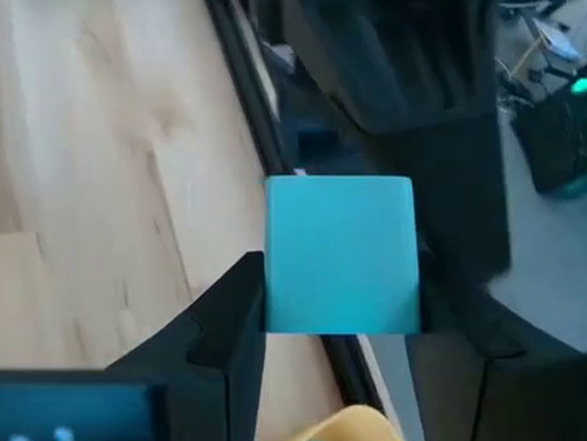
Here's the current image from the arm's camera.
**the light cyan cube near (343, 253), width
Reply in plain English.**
Side to side, the width of the light cyan cube near (343, 253) is about 3.0 centimeters.

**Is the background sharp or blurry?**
Somewhat blurry

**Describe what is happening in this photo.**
A dark gripper holds a light blue cube in front of the camera. Behind it are a pale wooden surface with a dark edge, a large black object and a grey floor. Part of something yellow shows at the bottom, and there is some clutter at the upper right.

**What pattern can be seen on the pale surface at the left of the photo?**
Wood grain

